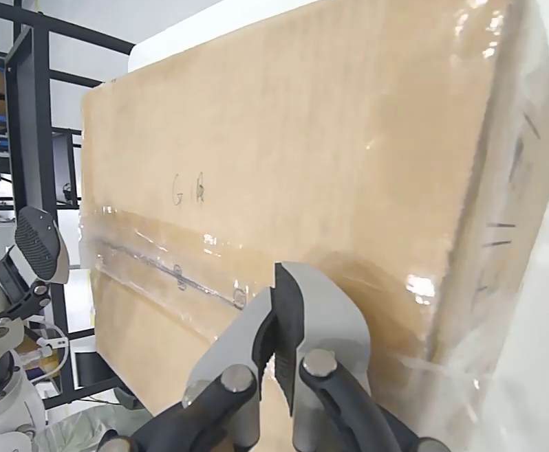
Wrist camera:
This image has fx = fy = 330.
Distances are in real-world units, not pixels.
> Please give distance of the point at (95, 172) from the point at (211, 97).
My estimate is 16.2 cm.
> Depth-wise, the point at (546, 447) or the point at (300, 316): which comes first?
Should be the point at (300, 316).
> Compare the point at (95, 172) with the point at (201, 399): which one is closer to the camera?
The point at (201, 399) is closer to the camera.
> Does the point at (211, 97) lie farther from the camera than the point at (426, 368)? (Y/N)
Y
